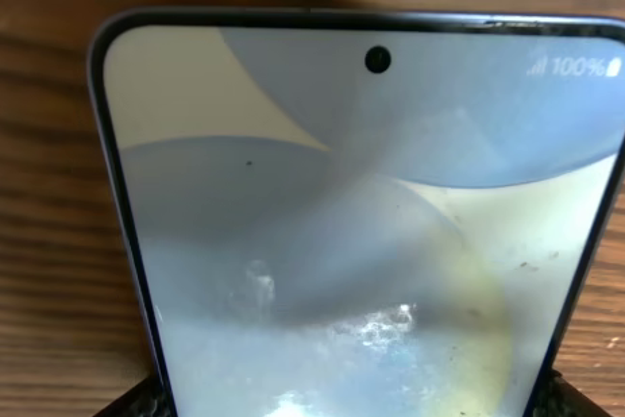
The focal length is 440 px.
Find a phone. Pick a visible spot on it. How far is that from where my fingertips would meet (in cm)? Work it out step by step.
Where the fingertips would meet: at (328, 399), depth ≈ 9.5 cm
Phone: at (369, 159), depth ≈ 6.4 cm
Ahead = object depth - fingertip depth = 6.4 - 9.5 = -3.1 cm
Right of the fingertips ≈ 0.6 cm
Down from the fingertips ≈ -4.6 cm
Distance = sqrt(ahead^2 + right^2 + down^2) = sqrt((-3.1)^2 + 0.6^2 + (-4.6)^2) = 5.6 cm
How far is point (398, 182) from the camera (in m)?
0.066
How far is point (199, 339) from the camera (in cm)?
8.0
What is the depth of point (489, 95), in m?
0.060
